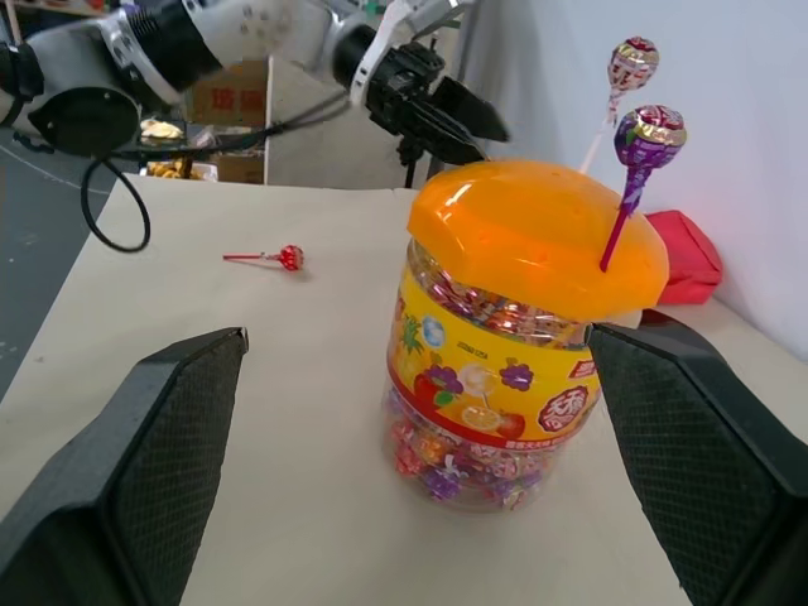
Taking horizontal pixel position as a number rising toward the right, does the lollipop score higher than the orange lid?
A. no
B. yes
B
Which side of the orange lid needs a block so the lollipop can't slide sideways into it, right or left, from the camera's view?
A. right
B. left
A
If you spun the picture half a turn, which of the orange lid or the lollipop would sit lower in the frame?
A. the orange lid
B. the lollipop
B
